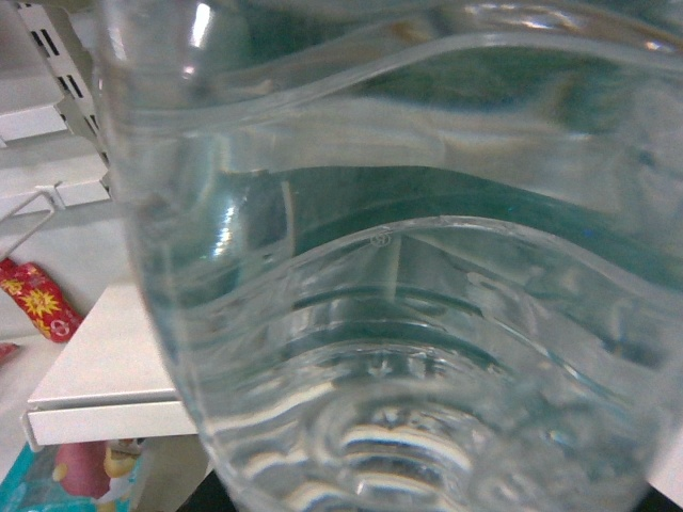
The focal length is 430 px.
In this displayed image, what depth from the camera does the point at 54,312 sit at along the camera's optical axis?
28.49 inches

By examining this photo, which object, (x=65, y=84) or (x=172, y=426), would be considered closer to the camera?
(x=172, y=426)

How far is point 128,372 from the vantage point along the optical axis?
33.4 cm

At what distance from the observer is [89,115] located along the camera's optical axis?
539 mm

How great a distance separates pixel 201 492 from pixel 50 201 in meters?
0.63

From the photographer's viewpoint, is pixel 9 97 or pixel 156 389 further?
pixel 9 97

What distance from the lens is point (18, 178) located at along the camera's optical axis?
57.7cm

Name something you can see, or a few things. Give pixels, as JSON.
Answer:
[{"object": "water", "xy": [406, 267]}]

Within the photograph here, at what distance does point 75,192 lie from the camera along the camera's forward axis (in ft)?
1.87

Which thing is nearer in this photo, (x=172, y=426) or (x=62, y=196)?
(x=172, y=426)

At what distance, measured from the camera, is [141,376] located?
32.9 centimetres

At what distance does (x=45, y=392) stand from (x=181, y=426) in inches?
4.72

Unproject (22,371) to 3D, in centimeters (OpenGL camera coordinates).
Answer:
(-55.3, -17.3, -71.7)

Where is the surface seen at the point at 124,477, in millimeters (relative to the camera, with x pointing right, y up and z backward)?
(-262, -241, -493)

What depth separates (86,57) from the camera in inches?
20.17

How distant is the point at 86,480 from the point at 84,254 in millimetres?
348

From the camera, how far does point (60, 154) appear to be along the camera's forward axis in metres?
0.56

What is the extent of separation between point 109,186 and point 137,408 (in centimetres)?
37.3
